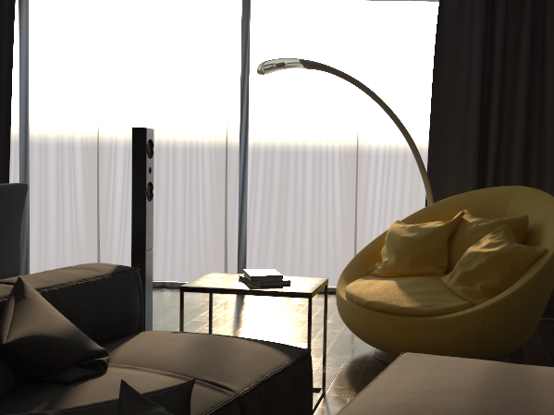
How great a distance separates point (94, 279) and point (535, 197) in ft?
8.88

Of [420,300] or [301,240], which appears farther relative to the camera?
[301,240]

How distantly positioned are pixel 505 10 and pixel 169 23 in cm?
275

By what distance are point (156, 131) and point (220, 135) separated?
1.78 ft

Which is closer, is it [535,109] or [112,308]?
[112,308]

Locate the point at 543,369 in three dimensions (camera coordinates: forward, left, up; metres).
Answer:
(2.81, -0.94, -0.57)

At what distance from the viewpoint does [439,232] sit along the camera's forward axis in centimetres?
481

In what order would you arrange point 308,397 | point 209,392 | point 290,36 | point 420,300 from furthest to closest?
point 290,36 > point 420,300 > point 308,397 > point 209,392

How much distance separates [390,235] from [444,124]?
1603 millimetres

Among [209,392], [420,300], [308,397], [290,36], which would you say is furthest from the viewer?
[290,36]

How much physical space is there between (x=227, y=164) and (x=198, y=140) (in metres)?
0.32

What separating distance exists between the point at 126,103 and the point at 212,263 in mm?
1539

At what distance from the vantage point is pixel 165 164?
6.97 m

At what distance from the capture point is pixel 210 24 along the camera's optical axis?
679 cm

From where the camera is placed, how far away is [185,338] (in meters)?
3.15

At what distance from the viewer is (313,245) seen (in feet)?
22.5

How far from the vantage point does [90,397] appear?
2.37 meters

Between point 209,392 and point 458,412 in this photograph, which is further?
point 209,392

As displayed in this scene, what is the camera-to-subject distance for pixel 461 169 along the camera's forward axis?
6279 mm

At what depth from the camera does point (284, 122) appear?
6.82 m

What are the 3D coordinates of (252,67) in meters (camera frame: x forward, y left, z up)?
(6.75, 0.20, 1.16)

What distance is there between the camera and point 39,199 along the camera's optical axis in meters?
7.13

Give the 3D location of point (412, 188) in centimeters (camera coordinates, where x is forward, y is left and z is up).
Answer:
(672, -113, 16)
